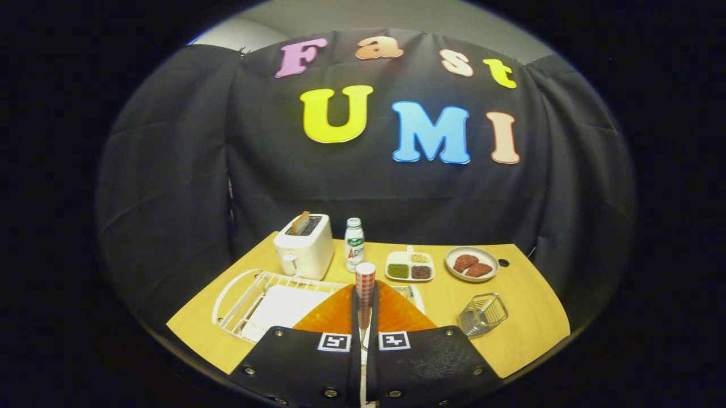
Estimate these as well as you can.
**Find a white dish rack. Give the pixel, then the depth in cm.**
column 254, row 300, 36 centimetres

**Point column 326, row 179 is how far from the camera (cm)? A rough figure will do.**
76 centimetres

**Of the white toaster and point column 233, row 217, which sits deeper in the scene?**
point column 233, row 217

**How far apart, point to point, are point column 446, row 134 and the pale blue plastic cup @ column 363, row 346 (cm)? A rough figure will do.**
I can't tell, because I don't see any pale blue plastic cup.

